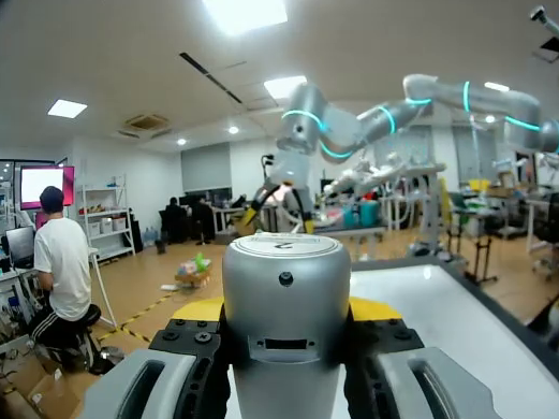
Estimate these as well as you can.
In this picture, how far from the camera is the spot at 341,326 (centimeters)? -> 7.7 cm
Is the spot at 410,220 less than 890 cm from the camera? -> yes
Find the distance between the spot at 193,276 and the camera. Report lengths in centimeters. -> 243.3 cm
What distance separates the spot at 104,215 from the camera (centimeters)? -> 367.0 cm
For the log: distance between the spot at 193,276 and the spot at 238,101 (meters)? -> 2.749 m
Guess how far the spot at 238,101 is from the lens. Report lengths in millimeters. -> 3413 mm
